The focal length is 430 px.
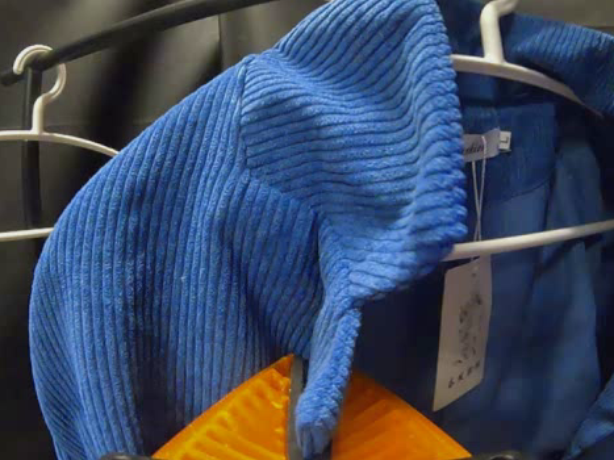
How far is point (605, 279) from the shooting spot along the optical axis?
0.722 feet

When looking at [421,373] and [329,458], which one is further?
[421,373]

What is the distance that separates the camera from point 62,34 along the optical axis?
48.7cm

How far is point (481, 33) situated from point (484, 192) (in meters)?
0.087

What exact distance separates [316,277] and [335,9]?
0.298ft

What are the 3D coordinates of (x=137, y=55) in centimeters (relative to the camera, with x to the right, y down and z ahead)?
(-28.8, -32.0, 60.5)

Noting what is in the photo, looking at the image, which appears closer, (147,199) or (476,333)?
(147,199)

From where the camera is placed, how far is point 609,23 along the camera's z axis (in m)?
0.393

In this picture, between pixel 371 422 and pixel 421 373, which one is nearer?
pixel 371 422

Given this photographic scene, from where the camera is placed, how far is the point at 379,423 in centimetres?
9.7

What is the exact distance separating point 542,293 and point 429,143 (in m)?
0.172

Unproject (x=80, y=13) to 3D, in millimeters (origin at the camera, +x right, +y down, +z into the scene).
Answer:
(-363, -369, 508)

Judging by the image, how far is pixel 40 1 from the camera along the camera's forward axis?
1.465 feet

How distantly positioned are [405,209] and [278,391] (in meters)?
0.068

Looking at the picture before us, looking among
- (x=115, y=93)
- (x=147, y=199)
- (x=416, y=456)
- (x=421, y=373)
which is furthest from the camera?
(x=115, y=93)

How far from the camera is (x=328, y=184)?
4.42 inches

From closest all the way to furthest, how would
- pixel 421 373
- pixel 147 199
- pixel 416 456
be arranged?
pixel 416 456, pixel 147 199, pixel 421 373

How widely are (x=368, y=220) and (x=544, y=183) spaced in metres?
0.142

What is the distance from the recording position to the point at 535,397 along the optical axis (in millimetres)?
210

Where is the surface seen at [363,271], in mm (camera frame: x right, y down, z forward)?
(14, 12, 104)

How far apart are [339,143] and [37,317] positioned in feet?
0.375

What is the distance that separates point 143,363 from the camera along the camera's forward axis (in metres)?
0.116

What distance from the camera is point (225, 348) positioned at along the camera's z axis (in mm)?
120
